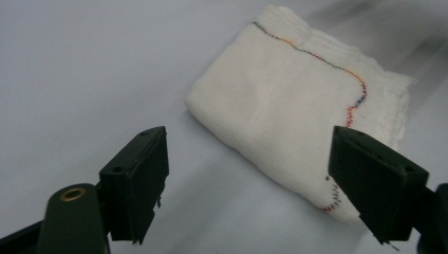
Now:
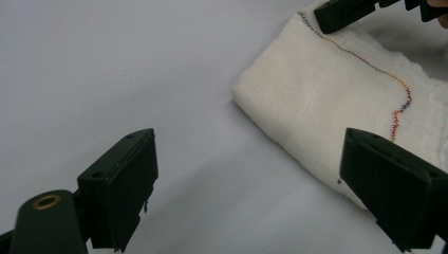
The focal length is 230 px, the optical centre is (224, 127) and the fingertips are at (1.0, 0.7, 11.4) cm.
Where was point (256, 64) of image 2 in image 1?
[210, 71]
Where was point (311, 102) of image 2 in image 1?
[264, 106]
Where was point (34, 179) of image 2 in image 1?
out of view
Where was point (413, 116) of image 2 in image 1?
[367, 111]
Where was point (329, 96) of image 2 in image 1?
[283, 98]
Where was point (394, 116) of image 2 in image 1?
[348, 112]
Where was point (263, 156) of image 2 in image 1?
[220, 162]
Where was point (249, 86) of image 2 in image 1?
[201, 95]
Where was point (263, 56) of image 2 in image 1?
[217, 63]
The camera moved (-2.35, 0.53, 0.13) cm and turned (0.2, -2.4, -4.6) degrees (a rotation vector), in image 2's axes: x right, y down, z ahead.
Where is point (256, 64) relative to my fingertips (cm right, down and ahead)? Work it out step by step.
In image 1: (210, 71)
Lens distortion: small
With the camera's turn undone = (210, 71) rotated by (-0.2, 2.4, 4.6) degrees = (224, 71)
Parallax in x = 224 - 256 = -32 px
Pixels from centre = 224 - 224 = 0 px
Depth = (focal length * move right - pixels from centre * move ahead) / parallax = (230 * (-2.35) - 0 * 0.13) / (-32) = (-540.5 - 0) / (-32) = -540.5 / (-32) = 16.9 cm
Right of the camera = (x - centre x) * depth / focal length = (256 - 224) * 16.9 / 230 = 2.4 cm
Down from the camera = (y - centre y) * depth / focal length = (64 - 127) * 16.9 / 230 = -4.6 cm
Offset = (right, down, depth) - fingertips = (2.4, -4.6, 16.9) - (1.0, 0.7, 11.4) = (1.4, -5.3, 5.5) cm
Between the fingers? no
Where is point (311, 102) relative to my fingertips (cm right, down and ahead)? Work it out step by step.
In image 1: (264, 106)
Lens distortion: small
With the camera's turn undone = (264, 106) rotated by (-0.2, 2.4, 4.6) degrees = (276, 110)
Parallax in x = 276 - 311 = -35 px
Pixels from centre = 276 - 224 = 52 px
Depth = (focal length * move right - pixels from centre * move ahead) / parallax = (230 * (-2.35) - 52 * 0.13) / (-35) = (-540.5 - 6.76) / (-35) = -547.26 / (-35) = 15.6 cm
Right of the camera = (x - centre x) * depth / focal length = (311 - 224) * 15.6 / 230 = 5.9 cm
Down from the camera = (y - centre y) * depth / focal length = (102 - 127) * 15.6 / 230 = -1.7 cm
Offset = (right, down, depth) - fingertips = (5.9, -1.7, 15.6) - (1.0, 0.7, 11.4) = (4.9, -2.4, 4.2) cm
Between the fingers? no
